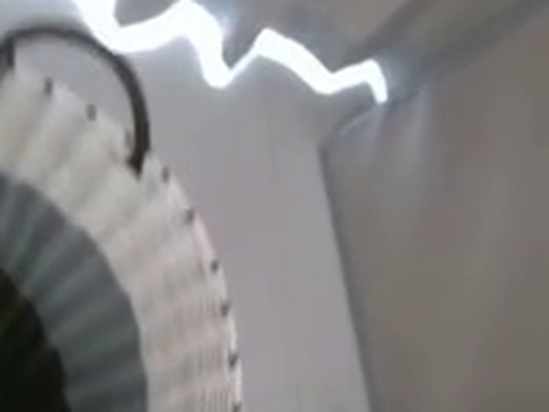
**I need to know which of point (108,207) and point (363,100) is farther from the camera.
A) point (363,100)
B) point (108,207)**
A) point (363,100)

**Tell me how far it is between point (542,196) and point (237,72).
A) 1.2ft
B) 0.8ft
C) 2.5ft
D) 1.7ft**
D) 1.7ft

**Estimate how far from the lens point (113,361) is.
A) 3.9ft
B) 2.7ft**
B) 2.7ft

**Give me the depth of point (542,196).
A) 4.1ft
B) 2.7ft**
A) 4.1ft

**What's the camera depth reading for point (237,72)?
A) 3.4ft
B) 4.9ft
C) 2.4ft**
B) 4.9ft

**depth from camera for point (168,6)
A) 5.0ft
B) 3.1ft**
A) 5.0ft

